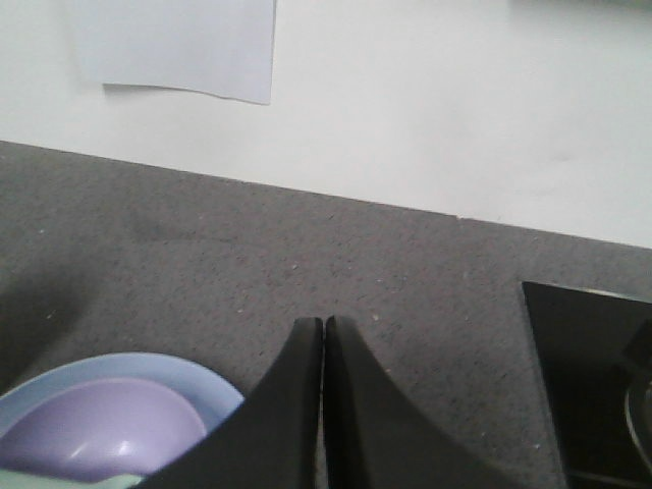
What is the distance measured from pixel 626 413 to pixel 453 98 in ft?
1.076

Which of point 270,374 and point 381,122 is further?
point 381,122

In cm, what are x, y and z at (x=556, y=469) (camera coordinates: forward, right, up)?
(38.3, 16.8, -17.8)

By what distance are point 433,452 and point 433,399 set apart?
0.376m

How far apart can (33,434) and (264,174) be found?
0.379 metres

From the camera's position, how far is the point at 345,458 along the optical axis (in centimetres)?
7.0

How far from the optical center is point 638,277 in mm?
565

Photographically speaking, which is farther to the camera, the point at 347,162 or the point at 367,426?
the point at 347,162

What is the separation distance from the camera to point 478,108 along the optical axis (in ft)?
1.757

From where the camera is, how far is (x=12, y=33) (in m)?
0.561

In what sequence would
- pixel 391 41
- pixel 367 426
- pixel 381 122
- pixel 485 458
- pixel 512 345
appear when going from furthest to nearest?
pixel 381 122
pixel 391 41
pixel 512 345
pixel 485 458
pixel 367 426

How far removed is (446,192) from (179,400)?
39.0 centimetres

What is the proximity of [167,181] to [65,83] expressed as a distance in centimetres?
15.8

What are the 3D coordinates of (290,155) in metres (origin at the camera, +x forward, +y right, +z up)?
(0.607, -0.047, 0.089)

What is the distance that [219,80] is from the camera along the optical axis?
0.558 meters

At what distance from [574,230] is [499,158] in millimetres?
137

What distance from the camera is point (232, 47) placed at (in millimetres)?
530

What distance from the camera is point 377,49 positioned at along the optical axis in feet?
1.685

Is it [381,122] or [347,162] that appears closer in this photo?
[381,122]

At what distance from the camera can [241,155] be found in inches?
24.31

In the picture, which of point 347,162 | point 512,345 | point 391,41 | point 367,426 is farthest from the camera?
point 347,162

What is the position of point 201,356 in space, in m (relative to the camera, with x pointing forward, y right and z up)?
(0.430, -0.109, -0.107)

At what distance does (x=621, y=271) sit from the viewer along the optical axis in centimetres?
57.0
